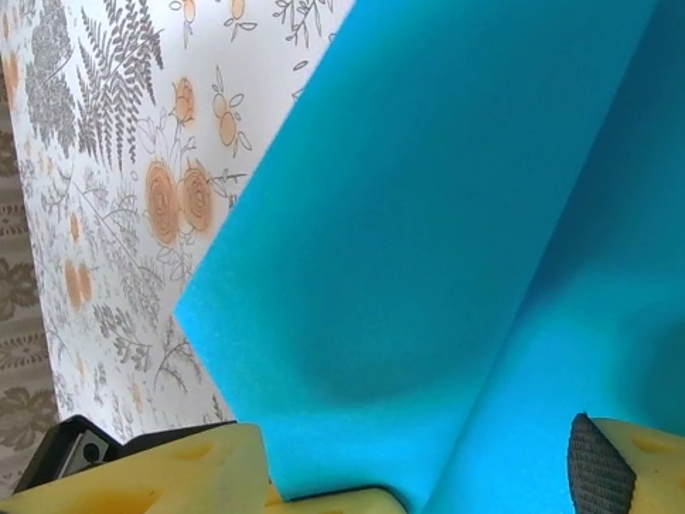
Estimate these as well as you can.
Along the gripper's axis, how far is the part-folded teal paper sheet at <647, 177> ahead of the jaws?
About 0.015 meters.
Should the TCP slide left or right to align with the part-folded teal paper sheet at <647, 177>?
Right.
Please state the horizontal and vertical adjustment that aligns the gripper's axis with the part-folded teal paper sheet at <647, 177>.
Right 0.037 meters and up 0.042 meters.
